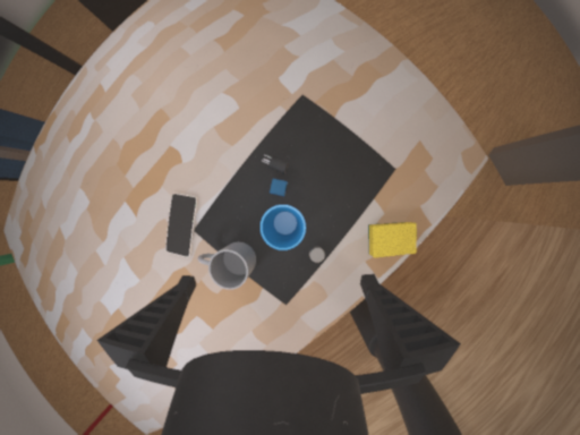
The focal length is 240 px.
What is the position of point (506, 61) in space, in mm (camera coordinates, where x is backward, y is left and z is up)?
(-1058, -1769, 1270)

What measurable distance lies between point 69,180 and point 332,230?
78.7cm

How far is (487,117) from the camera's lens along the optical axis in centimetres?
109.9

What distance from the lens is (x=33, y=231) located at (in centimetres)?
52.6

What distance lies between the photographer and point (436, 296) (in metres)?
0.641

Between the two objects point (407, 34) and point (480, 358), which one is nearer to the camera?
point (480, 358)

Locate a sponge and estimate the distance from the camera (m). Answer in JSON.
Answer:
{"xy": [392, 239], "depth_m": 0.466}

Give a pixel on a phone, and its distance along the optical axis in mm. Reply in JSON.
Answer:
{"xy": [181, 224], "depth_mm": 501}

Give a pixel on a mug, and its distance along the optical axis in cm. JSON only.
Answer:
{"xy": [230, 265], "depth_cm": 50.6}

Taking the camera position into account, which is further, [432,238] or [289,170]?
[432,238]

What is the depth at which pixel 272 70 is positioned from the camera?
48.6cm

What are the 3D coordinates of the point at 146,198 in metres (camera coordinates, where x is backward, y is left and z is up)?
(-0.508, 0.348, 0.045)

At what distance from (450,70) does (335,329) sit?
166.8 cm

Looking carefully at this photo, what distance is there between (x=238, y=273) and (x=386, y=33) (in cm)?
156.7

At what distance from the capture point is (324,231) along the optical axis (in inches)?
19.77

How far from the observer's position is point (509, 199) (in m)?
1.123

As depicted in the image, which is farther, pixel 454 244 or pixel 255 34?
pixel 454 244

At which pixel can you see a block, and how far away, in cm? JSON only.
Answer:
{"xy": [279, 187], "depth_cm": 47.0}

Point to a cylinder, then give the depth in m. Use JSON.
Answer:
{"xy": [316, 254], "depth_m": 0.485}

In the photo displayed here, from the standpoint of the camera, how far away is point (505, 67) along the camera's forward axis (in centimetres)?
106.3

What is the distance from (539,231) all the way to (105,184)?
1.221m

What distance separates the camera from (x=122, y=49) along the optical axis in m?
0.487

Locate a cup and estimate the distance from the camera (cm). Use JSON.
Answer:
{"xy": [282, 227], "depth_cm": 49.9}
